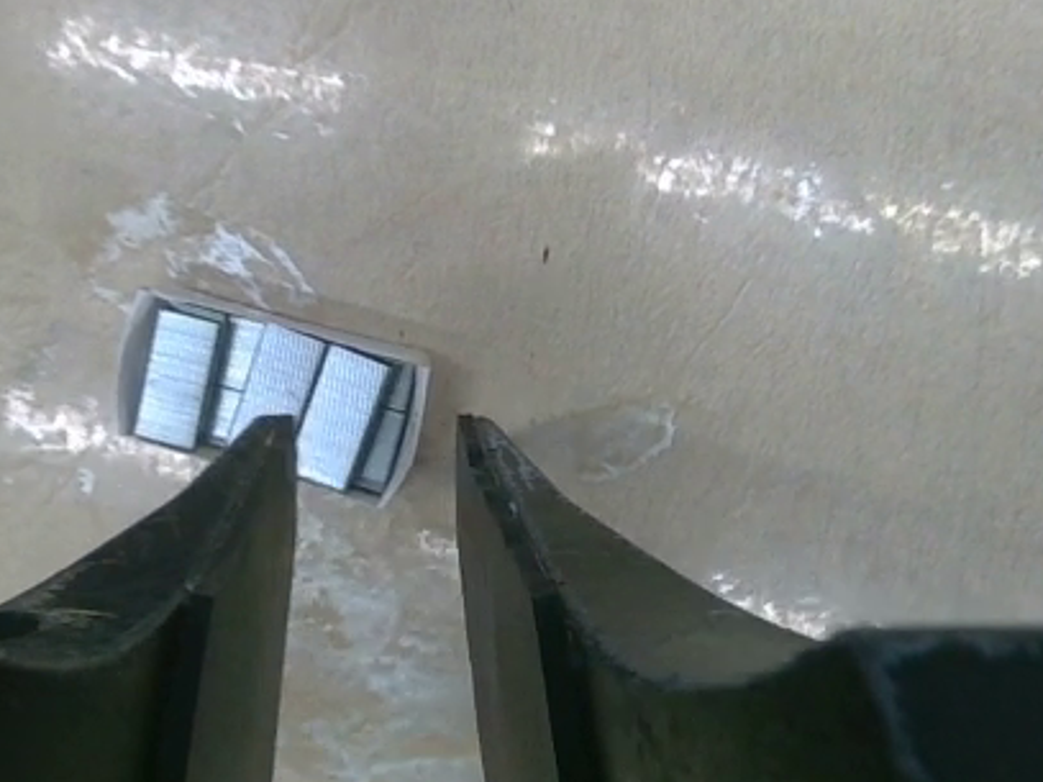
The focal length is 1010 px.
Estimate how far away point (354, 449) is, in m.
0.189
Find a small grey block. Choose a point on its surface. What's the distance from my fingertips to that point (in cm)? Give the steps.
Where the fingertips would meet: pixel (374, 439), depth ≈ 14.9 cm
Small grey block: pixel (349, 385), depth ≈ 18.8 cm
Ahead = object depth − fingertip depth = 18.8 − 14.9 = 3.9 cm
Right of the fingertips ≈ -0.5 cm
Down from the fingertips ≈ -0.5 cm
Total distance = √(ahead² + right² + down²) = √(3.9² + (-0.5)² + (-0.5)²) = 4.0 cm
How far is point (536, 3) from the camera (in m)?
0.188
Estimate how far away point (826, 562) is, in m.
0.189
